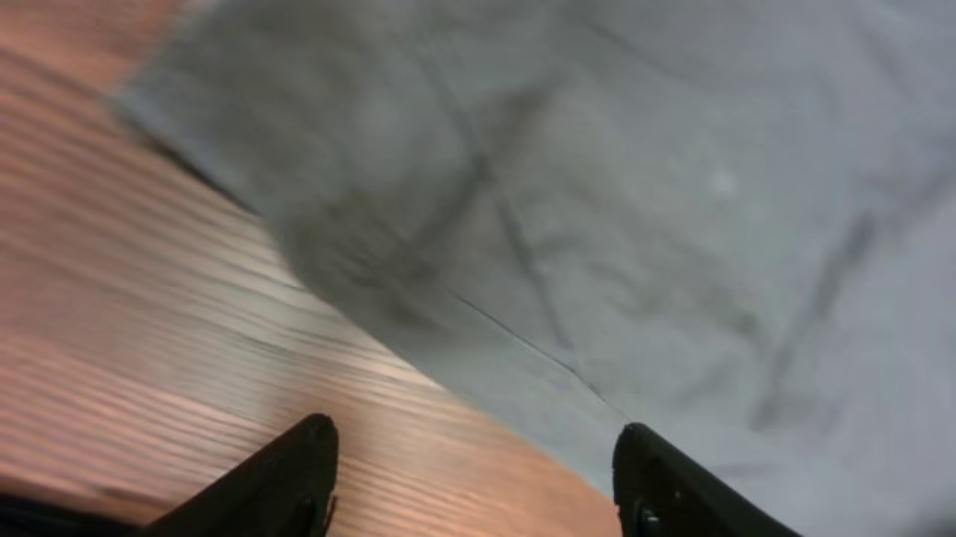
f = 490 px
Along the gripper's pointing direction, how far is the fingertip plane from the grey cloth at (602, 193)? In the gripper's forward direction, the gap from the tips to the grey cloth at (602, 193) measures 9.4 centimeters.
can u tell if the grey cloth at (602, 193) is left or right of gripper With the gripper as reference, the grey cloth at (602, 193) sits to the right.
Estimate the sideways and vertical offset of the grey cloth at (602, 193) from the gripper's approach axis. To line the gripper up with the grey cloth at (602, 193) in its own frame, it should move 4.3 centimeters to the right and 2.2 centimeters up.
